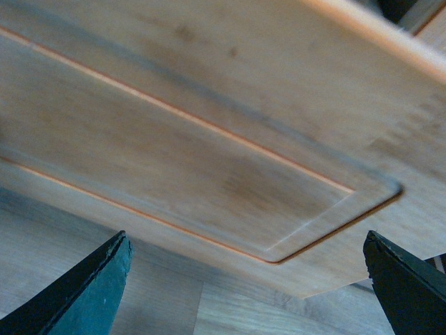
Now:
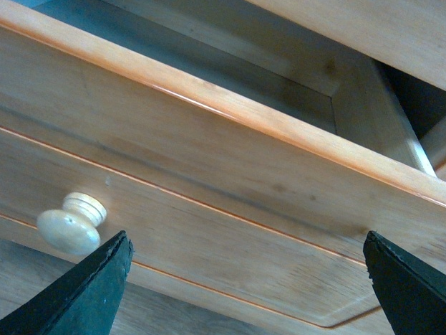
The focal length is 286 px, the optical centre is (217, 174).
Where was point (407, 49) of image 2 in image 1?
out of view
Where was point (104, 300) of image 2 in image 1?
on the gripper
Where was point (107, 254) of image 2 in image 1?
on the gripper
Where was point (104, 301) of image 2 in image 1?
on the gripper
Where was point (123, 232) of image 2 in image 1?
on the gripper
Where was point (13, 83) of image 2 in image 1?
out of view
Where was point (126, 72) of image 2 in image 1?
out of view
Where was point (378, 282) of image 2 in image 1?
on the gripper
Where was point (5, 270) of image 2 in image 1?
out of view
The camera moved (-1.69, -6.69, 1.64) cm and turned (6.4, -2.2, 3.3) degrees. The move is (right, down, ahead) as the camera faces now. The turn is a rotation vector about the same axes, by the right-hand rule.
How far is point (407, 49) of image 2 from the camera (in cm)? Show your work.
In image 1: out of view, so can't triangulate
Depth ≈ 13.7 cm
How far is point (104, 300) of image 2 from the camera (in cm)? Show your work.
In image 1: it moves with the camera, so can't triangulate
Depth ≈ 8.2 cm
